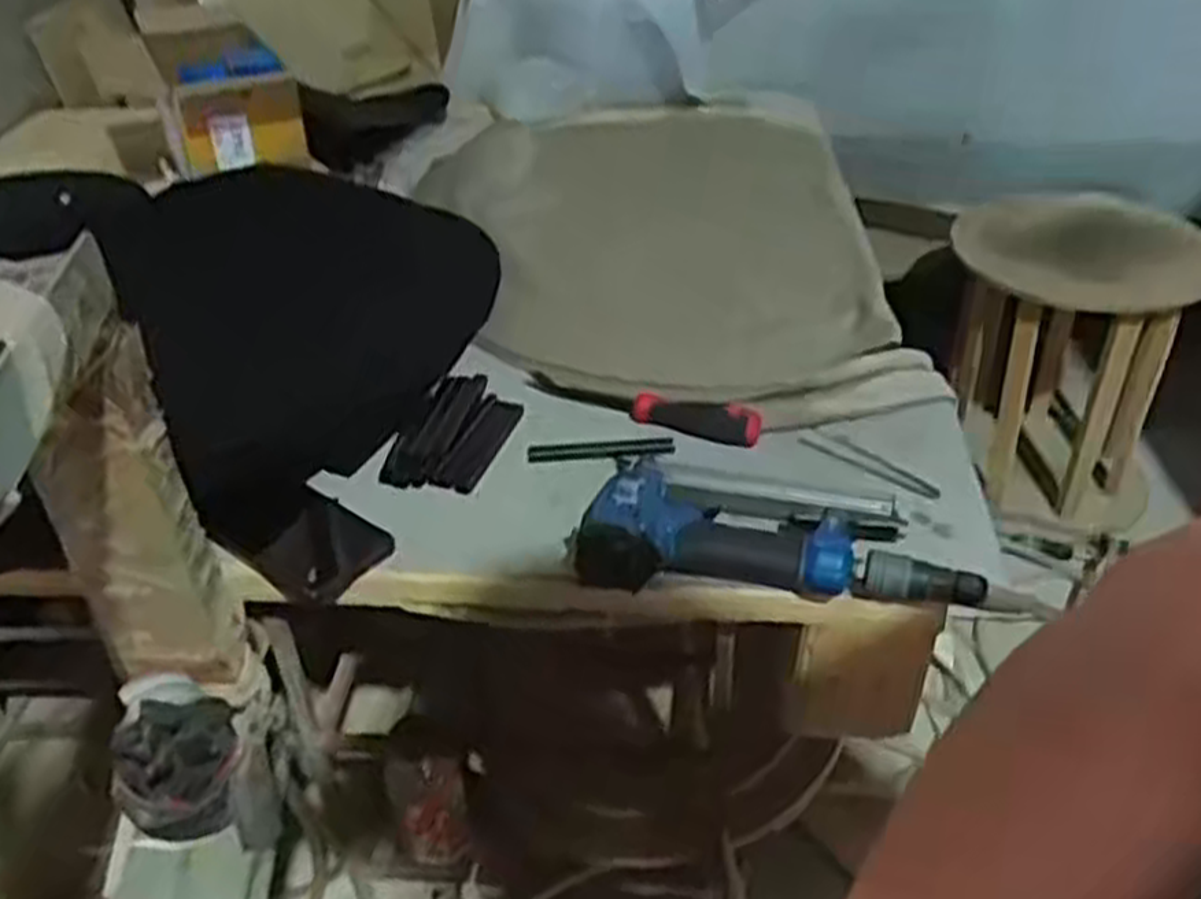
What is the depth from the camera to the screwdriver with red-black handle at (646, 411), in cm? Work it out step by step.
Edge pixels: (532, 384), (762, 423)
Real size across the line of sight ≈ 18.7 cm
Apparent size = sqrt((762 - 532)^2 + (423 - 384)^2) = 233 px
Focal length ≈ 1080 px
Distance from the camera = focal length * real size / apparent size = 1080 * 18.7 / 233 = 86.7 cm
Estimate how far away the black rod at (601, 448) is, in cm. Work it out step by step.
Edge pixels: (526, 454), (675, 446)
Real size across the line of sight ≈ 11.4 cm
Apparent size = sqrt((675 - 526)^2 + (454 - 446)^2) = 149 px
Distance from the camera = focal length * real size / apparent size = 1080 * 11.4 / 149 = 82.6 cm
